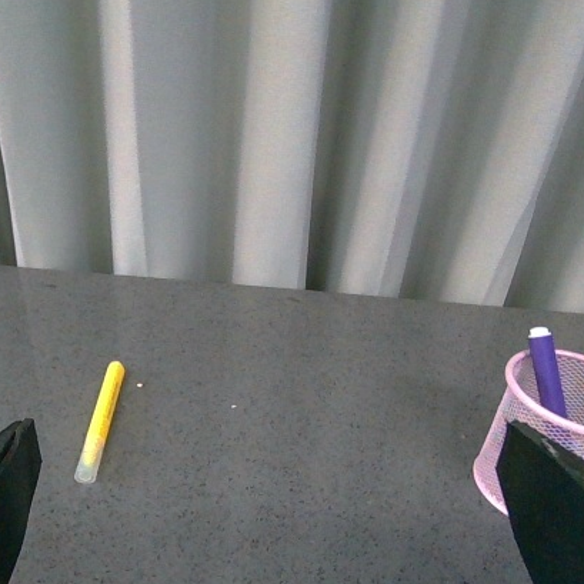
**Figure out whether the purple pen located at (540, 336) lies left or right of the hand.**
right

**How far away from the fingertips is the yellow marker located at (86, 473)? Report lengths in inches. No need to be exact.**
13 in

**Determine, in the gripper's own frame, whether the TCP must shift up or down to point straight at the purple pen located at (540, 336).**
down

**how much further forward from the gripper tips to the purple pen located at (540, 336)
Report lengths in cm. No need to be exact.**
26 cm

